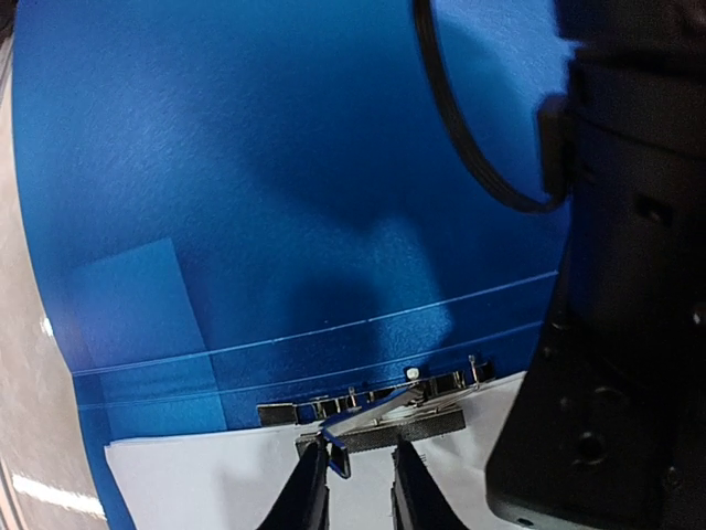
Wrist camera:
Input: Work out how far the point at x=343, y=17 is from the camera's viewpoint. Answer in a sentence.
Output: The range from the camera to the point at x=343, y=17 is 164 millimeters.
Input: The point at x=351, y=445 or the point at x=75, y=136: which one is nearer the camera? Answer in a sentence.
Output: Weighing the point at x=351, y=445 against the point at x=75, y=136 for camera distance, the nearer is the point at x=351, y=445.
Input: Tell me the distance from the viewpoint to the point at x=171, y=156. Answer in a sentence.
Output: In camera coordinates, the point at x=171, y=156 has a depth of 167 millimeters.
